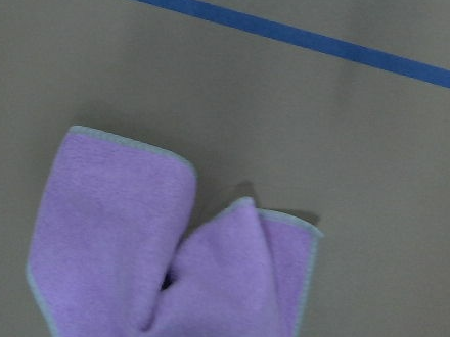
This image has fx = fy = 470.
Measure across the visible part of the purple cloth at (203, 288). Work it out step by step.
Actual span: about 17.2 cm
Opposite edges: (32, 244), (300, 313)
Span in pixels = sqrt((300 - 32)^2 + (313 - 244)^2) = 277 px
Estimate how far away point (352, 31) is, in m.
0.282
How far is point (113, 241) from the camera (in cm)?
27.3
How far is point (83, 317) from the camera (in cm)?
30.2
